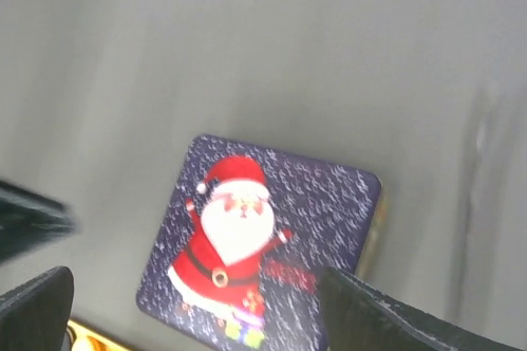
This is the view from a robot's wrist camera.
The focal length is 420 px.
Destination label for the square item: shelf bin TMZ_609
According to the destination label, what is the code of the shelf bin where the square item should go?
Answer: TMZ_609
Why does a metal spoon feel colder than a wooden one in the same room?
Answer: Metal conducts heat away from your hand faster than wood does.
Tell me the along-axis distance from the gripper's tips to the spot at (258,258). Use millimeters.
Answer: 104 mm
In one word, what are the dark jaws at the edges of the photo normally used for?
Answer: Gripping
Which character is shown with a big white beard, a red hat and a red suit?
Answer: The character is Santa Claus.
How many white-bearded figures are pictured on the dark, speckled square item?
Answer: Just one
